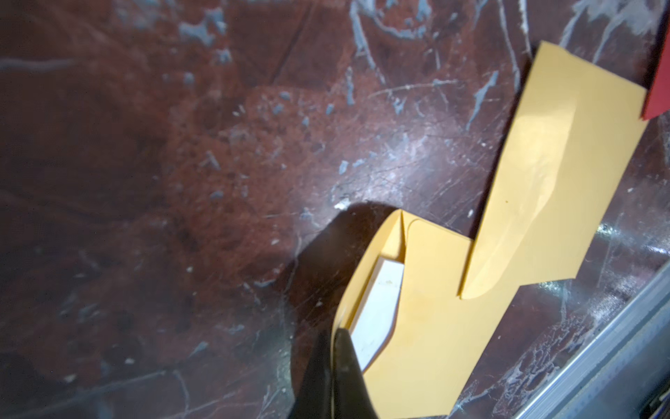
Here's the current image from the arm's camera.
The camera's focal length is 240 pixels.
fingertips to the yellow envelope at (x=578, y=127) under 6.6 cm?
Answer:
no
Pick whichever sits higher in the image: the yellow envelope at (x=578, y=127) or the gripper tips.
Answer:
the yellow envelope at (x=578, y=127)
